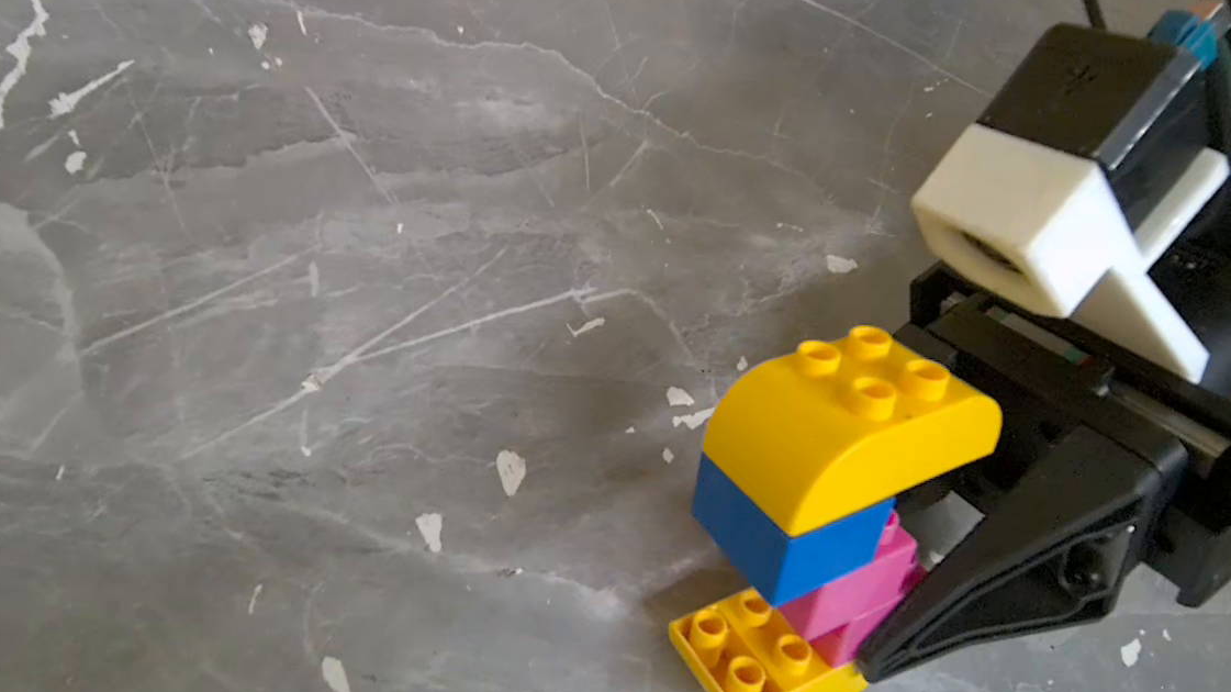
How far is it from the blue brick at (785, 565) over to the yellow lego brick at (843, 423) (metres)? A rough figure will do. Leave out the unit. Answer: 0.03
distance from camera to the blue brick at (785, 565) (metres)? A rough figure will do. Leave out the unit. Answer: 0.16
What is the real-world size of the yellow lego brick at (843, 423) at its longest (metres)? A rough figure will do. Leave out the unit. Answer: 0.05
